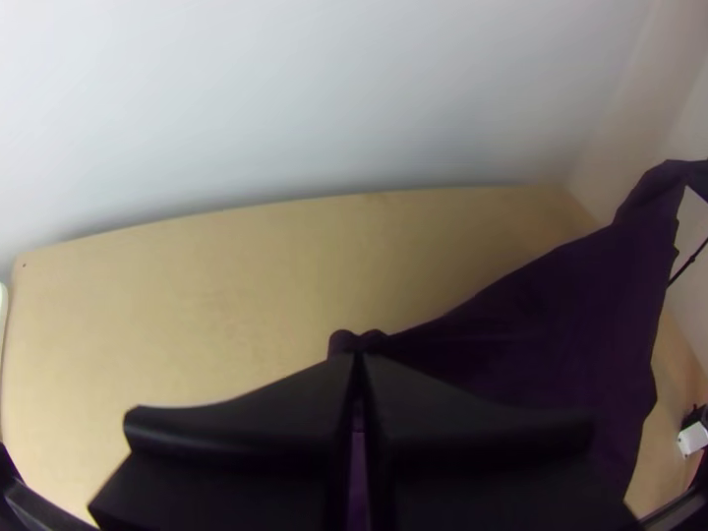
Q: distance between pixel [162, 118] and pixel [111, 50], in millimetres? approximately 140 millimetres
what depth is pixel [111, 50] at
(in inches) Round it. approximately 12 inches
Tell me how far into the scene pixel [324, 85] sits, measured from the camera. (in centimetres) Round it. approximately 48 centimetres
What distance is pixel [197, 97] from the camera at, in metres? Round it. approximately 0.41 metres
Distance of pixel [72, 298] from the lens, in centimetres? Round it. approximately 31 centimetres
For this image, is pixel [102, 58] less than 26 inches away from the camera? yes
